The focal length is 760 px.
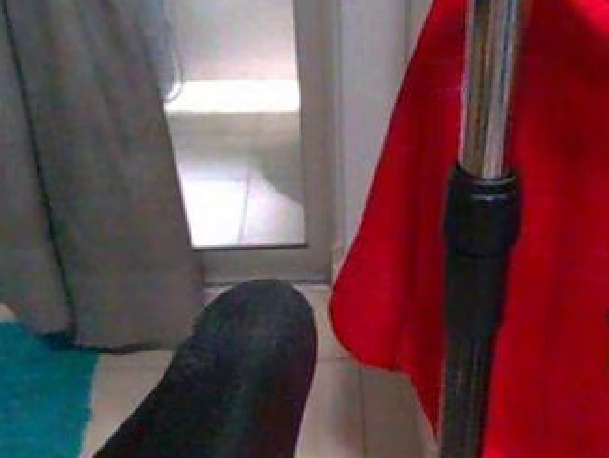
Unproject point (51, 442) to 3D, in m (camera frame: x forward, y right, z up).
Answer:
(1.124, -0.358, -0.305)

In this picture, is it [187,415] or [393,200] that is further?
[393,200]

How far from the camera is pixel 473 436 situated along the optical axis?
0.359 m

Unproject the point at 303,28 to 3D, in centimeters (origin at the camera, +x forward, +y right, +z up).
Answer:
(109.7, 0.1, 28.2)

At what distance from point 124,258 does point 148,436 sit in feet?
3.442

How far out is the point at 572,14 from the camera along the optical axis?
1.003ft

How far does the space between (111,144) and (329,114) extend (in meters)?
0.333

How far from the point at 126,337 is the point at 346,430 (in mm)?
369

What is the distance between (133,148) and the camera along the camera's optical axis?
0.998 m

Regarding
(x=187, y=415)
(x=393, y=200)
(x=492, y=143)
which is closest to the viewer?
(x=187, y=415)

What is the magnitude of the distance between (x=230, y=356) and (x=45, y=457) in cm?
112.0

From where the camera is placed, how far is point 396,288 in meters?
0.439

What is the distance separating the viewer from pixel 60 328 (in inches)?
45.90

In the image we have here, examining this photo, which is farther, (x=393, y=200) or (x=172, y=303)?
(x=172, y=303)

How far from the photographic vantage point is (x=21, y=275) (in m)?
1.103

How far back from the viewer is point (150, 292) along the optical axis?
114.0 centimetres

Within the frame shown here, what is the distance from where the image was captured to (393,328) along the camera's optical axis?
1.475 feet

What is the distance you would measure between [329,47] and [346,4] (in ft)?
0.413

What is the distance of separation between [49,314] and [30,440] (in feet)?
0.594

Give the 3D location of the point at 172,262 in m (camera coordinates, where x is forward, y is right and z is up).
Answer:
(1.112, -0.183, -0.049)

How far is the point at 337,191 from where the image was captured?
4.013ft

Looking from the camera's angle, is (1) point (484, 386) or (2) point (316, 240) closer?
(1) point (484, 386)

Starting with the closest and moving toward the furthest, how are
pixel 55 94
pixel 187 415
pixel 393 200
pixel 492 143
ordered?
pixel 187 415 → pixel 492 143 → pixel 393 200 → pixel 55 94
